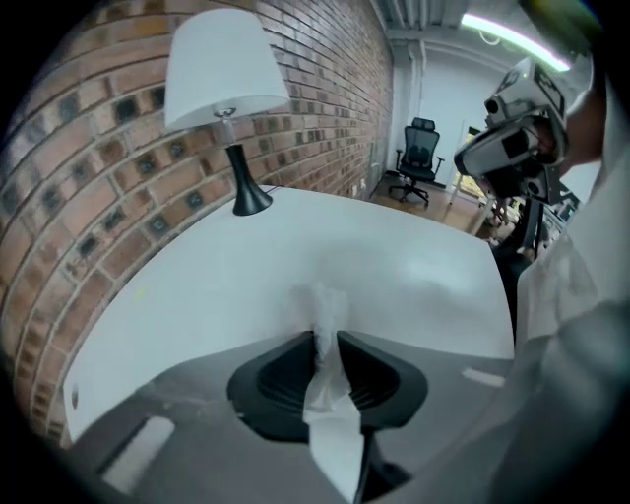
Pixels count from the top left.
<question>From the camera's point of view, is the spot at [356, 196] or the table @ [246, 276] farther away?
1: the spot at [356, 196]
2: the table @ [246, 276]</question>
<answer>1</answer>
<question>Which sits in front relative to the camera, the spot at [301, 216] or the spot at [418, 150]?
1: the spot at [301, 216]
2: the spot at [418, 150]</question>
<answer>1</answer>
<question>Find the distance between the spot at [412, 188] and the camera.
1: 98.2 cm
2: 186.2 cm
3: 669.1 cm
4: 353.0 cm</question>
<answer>2</answer>
